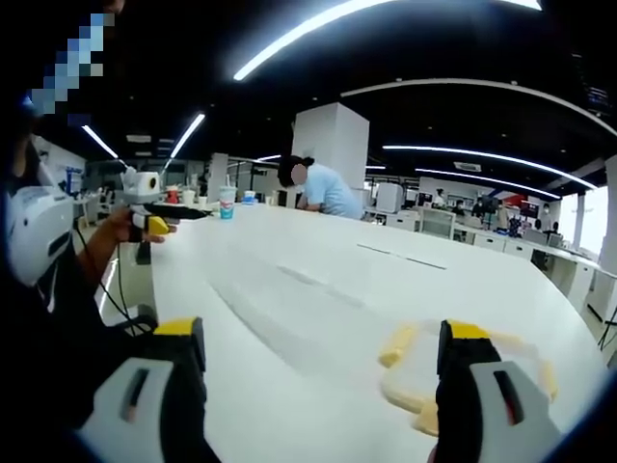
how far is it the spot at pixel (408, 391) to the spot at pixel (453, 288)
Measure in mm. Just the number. 295
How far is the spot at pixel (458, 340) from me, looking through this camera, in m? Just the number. 0.074
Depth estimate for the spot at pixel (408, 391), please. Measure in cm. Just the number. 12.0
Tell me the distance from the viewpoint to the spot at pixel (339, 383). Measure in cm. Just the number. 13.8
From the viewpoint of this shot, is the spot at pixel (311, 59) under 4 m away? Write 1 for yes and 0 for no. 1
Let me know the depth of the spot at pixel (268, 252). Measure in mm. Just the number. 486
